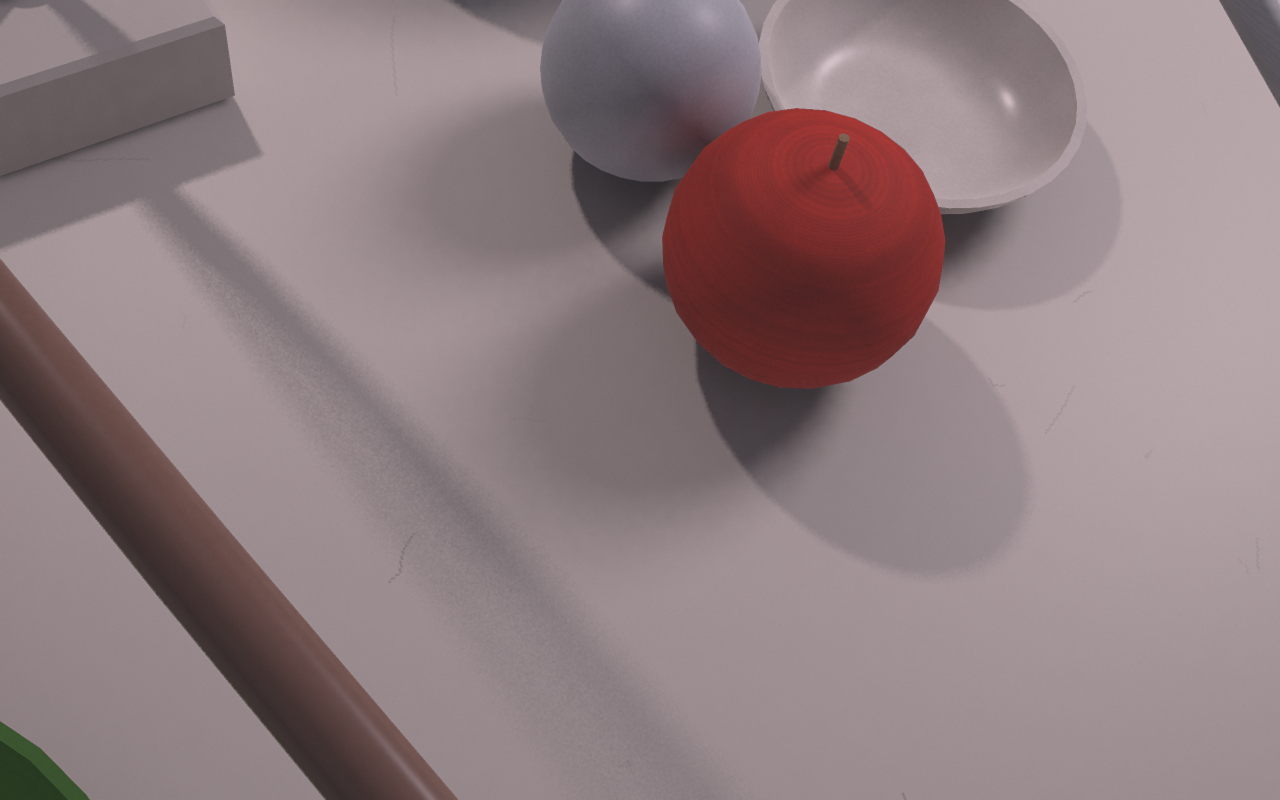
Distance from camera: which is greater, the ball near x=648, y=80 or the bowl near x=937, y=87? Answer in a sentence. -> In terms of distance to the camera, between the ball near x=648, y=80 and the bowl near x=937, y=87 the larger belongs to the bowl.
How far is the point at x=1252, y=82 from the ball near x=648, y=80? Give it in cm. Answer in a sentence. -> The distance of the point at x=1252, y=82 from the ball near x=648, y=80 is about 22.3 centimetres.
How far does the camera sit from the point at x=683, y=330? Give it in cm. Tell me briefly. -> The point at x=683, y=330 sits 40.2 centimetres from the camera.
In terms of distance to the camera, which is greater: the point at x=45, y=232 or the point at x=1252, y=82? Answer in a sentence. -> Measured from the camera, the farther of the point at x=45, y=232 and the point at x=1252, y=82 is the point at x=1252, y=82.
